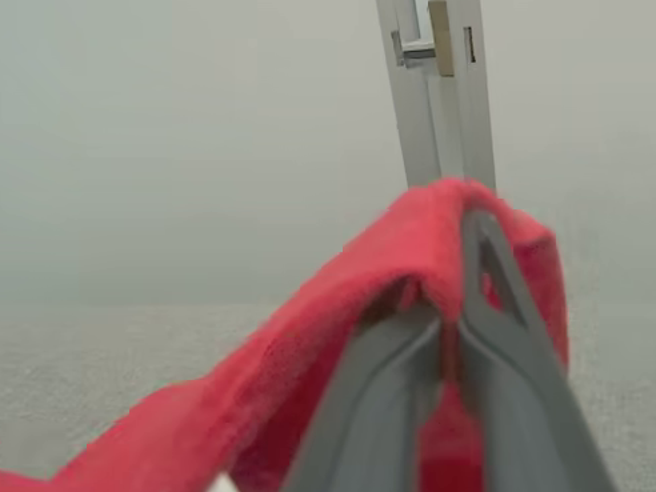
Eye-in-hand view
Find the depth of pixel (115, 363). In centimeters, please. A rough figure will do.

The depth is 45 cm.

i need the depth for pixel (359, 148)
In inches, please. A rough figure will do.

Depth: 28 in.

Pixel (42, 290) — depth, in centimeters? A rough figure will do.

95 cm or so.

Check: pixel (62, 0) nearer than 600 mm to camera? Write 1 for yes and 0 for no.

0

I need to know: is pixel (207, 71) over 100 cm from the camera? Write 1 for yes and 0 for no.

0

